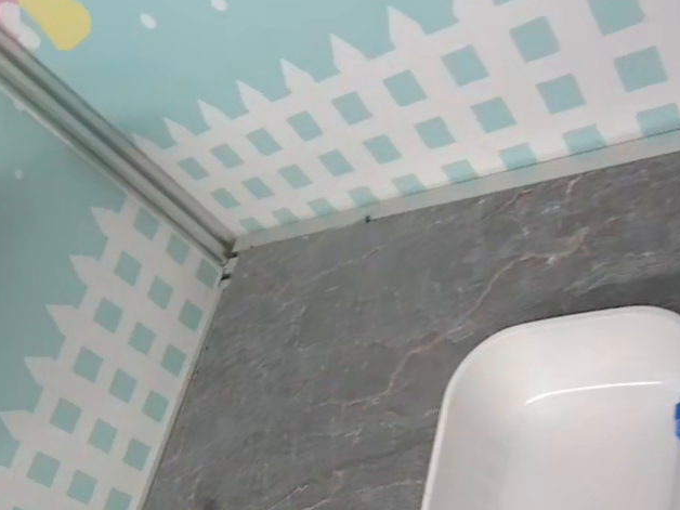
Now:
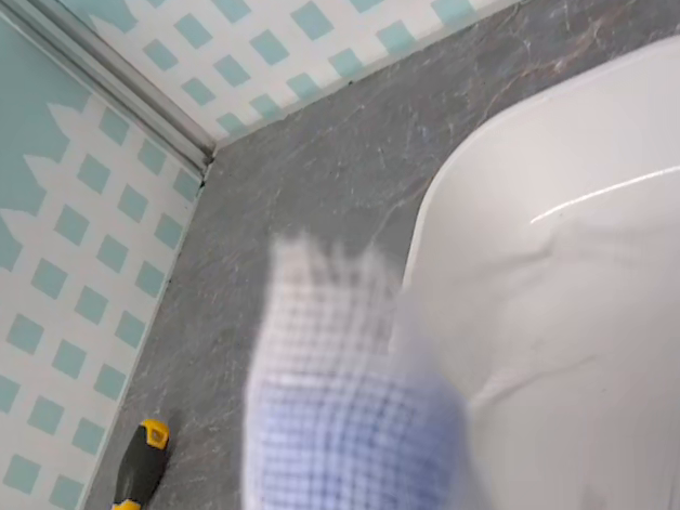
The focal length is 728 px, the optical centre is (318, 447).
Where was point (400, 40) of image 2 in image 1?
[412, 187]
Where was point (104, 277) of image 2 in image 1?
[134, 360]
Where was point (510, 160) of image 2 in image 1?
[517, 360]
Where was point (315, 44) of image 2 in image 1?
[336, 179]
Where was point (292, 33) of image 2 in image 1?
[317, 169]
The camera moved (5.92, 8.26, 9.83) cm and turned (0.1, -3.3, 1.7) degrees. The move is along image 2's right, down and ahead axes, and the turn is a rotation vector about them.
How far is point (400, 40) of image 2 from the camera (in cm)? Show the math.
Same point in image 1: (412, 187)
Lens distortion: small, but non-square pixels can throw off triangulation
Depth ~ 63.1 cm
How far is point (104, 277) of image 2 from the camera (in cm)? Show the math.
Same point in image 1: (134, 360)
Lens distortion: small, but non-square pixels can throw off triangulation
Depth ~ 78.3 cm
